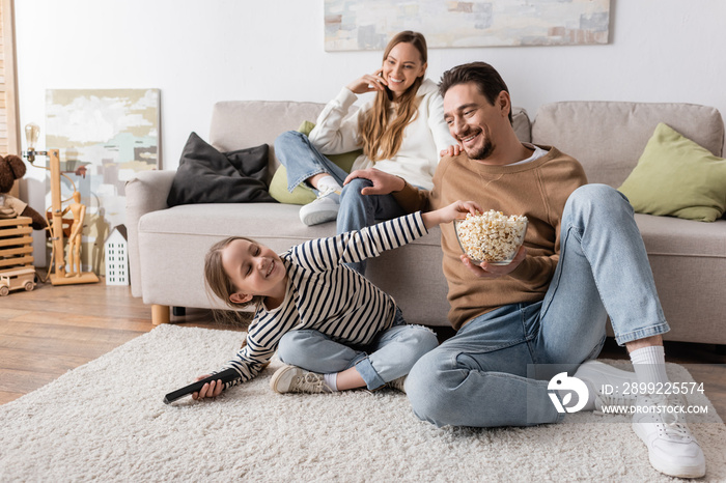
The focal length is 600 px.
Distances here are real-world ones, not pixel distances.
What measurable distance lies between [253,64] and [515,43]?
4.13ft

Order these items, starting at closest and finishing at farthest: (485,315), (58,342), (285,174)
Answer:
1. (485,315)
2. (58,342)
3. (285,174)

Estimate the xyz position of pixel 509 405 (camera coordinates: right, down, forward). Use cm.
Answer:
(32, 36, 130)

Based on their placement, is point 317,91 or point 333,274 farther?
point 317,91

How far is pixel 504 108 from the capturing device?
1.54 metres

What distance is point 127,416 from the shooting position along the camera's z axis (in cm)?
143

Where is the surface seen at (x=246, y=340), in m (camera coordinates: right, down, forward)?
(-0.32, 0.27, 1.64)

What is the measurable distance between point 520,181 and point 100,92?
248 cm

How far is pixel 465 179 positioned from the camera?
157 centimetres

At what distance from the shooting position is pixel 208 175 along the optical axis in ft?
8.07

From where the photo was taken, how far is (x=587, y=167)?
236cm

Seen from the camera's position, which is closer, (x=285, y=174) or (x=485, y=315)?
(x=485, y=315)

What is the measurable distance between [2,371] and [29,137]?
1.63m

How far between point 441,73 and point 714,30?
1124 mm

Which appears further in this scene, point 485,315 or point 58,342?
point 58,342

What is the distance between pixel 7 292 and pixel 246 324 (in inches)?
49.6

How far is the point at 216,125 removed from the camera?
9.05ft

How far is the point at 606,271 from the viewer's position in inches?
47.4

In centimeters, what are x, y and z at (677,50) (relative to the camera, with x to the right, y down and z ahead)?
(132, -80, 250)

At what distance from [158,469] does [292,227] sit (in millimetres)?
988

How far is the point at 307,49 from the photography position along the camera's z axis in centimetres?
287

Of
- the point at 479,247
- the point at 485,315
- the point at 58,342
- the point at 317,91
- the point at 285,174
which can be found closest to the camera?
the point at 479,247

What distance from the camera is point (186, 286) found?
215cm
